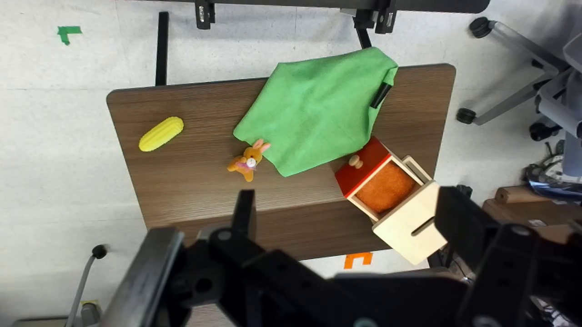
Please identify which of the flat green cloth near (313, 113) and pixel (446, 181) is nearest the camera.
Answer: the flat green cloth near (313, 113)
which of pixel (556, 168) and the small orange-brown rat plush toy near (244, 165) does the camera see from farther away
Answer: pixel (556, 168)
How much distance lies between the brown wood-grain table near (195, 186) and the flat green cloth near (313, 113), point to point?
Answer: 278 mm
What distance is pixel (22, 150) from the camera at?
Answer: 1291 mm
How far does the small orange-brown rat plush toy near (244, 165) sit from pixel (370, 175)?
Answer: 236 mm
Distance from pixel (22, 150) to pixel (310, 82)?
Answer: 1289 mm
